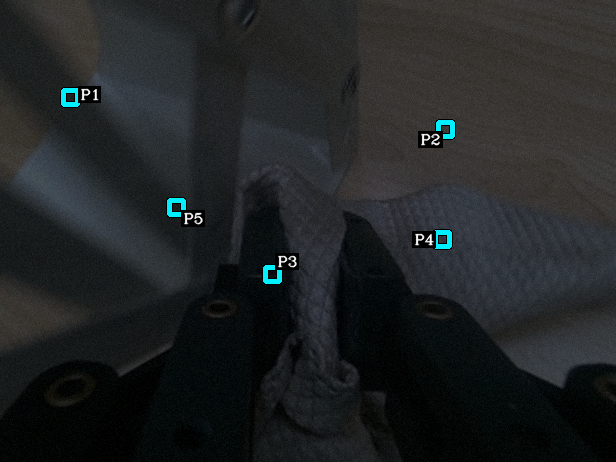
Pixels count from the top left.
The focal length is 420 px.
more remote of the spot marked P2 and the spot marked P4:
the spot marked P2
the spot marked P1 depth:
19.4 cm
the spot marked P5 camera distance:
16.1 cm
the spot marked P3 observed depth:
7.8 cm
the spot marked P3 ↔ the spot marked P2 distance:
11.0 cm
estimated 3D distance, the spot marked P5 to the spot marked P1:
9.1 cm
